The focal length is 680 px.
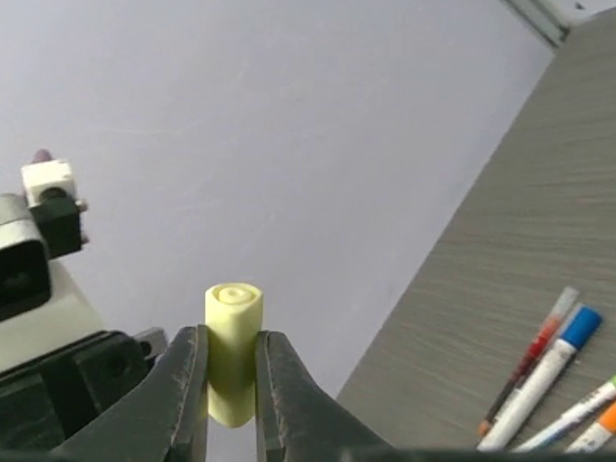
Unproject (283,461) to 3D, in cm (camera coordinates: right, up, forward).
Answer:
(-0.3, -2.7, 7.6)

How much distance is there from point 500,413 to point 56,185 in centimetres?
41.8

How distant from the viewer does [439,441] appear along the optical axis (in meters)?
0.588

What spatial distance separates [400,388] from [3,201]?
1.746ft

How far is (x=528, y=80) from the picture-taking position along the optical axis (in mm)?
917

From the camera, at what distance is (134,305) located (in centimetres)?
75.8

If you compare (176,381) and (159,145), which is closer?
(176,381)

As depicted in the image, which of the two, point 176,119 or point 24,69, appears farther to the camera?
point 176,119

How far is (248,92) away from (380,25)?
0.188 metres

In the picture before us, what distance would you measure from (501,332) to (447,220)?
285 mm

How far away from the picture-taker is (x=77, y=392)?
219 mm

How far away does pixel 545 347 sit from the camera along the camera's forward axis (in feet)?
1.823

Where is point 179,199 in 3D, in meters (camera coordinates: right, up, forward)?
(-0.148, 0.035, 0.762)

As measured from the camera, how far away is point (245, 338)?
137 millimetres

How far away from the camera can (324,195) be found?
82.3 centimetres

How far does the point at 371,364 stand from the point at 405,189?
0.761ft

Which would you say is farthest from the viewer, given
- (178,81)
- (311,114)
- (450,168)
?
(450,168)

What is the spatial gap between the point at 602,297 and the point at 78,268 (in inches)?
20.30

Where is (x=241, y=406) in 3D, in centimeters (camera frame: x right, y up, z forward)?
(-1.4, -3.8, 14.3)

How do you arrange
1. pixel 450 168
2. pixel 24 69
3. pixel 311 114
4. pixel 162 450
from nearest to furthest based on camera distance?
pixel 162 450
pixel 24 69
pixel 311 114
pixel 450 168

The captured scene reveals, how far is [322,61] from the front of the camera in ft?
2.678

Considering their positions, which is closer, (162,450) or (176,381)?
(162,450)

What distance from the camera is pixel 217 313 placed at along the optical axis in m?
0.137
